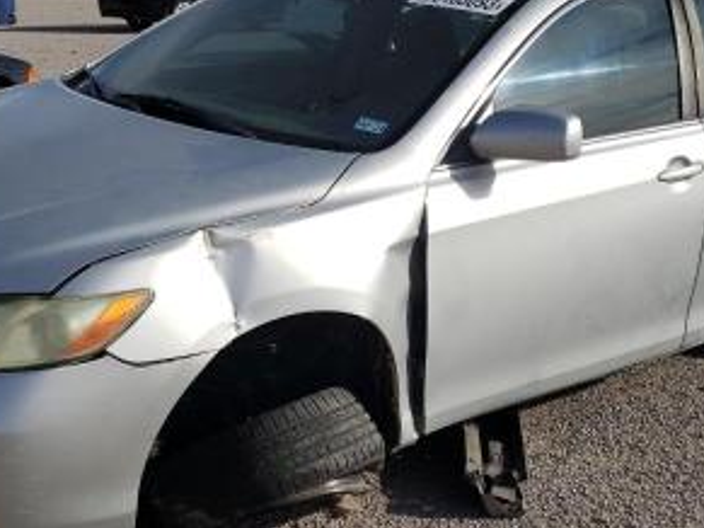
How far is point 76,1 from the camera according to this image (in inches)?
1378

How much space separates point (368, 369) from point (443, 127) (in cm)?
66

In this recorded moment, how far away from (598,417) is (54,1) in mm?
32865

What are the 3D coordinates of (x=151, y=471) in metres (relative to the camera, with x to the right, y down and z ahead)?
(-0.47, 0.48, 2.93)

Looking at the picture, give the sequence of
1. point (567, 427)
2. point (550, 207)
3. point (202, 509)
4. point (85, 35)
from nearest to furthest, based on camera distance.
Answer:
1. point (202, 509)
2. point (550, 207)
3. point (567, 427)
4. point (85, 35)

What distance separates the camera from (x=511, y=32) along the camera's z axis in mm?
3574

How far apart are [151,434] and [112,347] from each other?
23 cm

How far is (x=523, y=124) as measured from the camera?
325 cm

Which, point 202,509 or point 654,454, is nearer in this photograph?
point 202,509

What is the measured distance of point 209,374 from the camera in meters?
2.98

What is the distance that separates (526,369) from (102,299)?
4.37 feet

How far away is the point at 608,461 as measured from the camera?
3917 millimetres

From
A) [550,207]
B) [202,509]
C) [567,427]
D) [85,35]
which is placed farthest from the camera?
[85,35]

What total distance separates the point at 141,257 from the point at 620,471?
1.79 metres

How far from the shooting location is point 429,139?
3305 millimetres

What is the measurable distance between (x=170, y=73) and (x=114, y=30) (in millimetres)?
20196

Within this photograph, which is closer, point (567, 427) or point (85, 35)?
point (567, 427)

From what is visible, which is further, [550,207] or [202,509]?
[550,207]

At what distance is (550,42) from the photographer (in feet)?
12.0

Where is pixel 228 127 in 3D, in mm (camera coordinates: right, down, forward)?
(-340, -376, 3509)

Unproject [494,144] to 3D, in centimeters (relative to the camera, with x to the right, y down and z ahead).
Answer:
(36, -31, 326)

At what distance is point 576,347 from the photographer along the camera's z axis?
145 inches

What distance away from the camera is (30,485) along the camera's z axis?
2.66 meters
